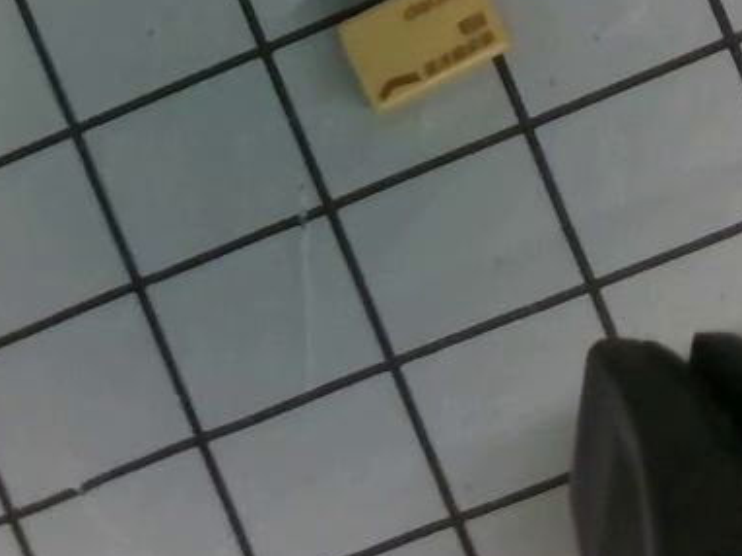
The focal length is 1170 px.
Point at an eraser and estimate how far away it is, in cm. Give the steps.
Location: (428, 34)
Edges: (354, 73), (491, 3)
Size in pixels = √((491 − 354)² + (73 − 3)²) = 154 px
Actual size ≈ 3.4 cm
Distance from the camera = focal length × actual size / size in pixels = 1170 × 3.4 / 154 = 25.8 cm
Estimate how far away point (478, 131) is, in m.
0.28
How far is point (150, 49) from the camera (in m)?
0.28
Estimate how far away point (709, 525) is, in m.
0.08
